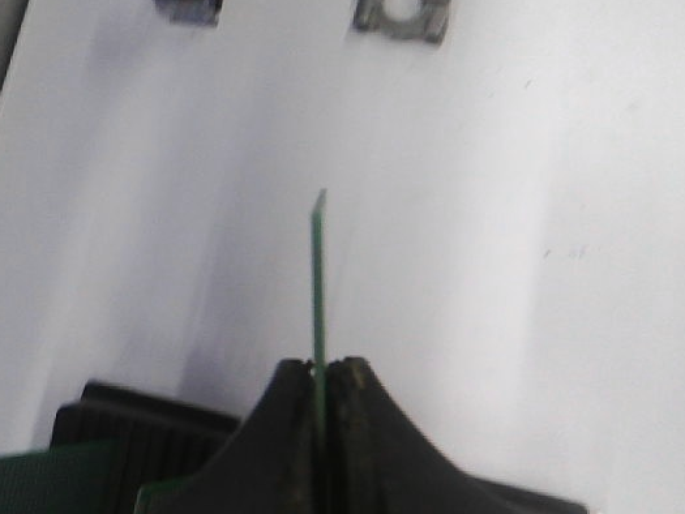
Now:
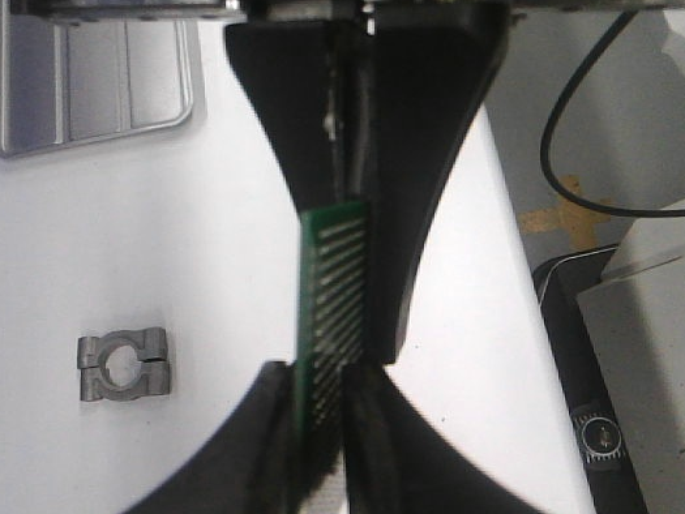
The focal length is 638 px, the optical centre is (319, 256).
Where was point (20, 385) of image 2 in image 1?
[290, 0]
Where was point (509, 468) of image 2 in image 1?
out of view
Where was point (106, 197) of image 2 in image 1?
out of view
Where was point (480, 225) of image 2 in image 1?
out of view
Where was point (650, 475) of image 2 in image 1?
out of view
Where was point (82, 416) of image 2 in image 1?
[346, 45]
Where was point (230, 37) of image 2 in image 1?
moved
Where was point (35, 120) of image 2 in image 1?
out of view
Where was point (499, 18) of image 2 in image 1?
moved
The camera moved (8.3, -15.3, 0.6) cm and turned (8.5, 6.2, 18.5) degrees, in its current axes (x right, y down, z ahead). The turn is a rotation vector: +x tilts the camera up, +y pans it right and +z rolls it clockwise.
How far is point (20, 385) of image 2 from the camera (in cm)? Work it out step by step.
Match in image 1: (290, 0)
Lens distortion: small
Without the rotation = (290, 0) rotated by (-8.5, -6.2, -18.5) degrees = (161, 132)
Disparity in y = 132 - 385 = -253 px
Pixels from centre = 132 - 256 = -124 px
Depth = (focal length · move down - pixels from centre · move ahead) / disparity = (638 · (-15.3) - (-124) · 0.6) / (-253) = (-9761.4 - (-74.4)) / (-253) = -9687 / (-253) = 38.3 cm
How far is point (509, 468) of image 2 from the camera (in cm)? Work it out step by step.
Match in image 1: out of view, so can't triangulate
Depth ≈ 33.3 cm
